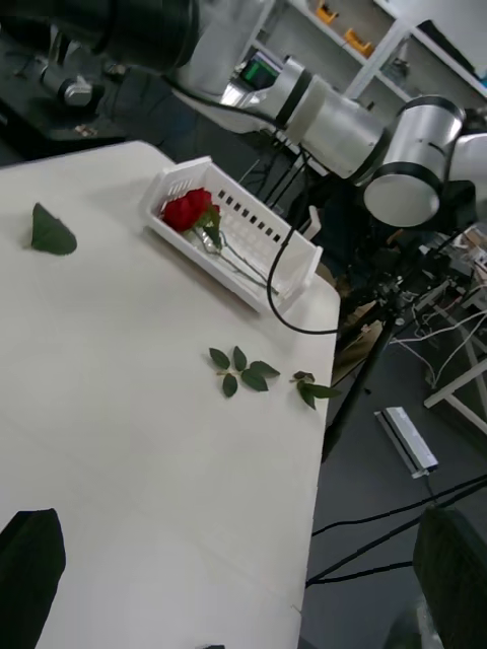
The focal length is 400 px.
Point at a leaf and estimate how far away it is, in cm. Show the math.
Pixel: (46, 233)
Endpoints: (33, 223), (70, 253)
Size in the image = sqrt((70 - 33)^2 + (253 - 223)^2) = 48 px
Actual size: about 7.0 cm
Distance from the camera = focal length * actual size / size in the image = 400 * 7.0 / 48 = 58.3 cm
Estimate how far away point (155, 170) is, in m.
1.040
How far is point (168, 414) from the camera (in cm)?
54.2
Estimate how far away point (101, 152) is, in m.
0.940
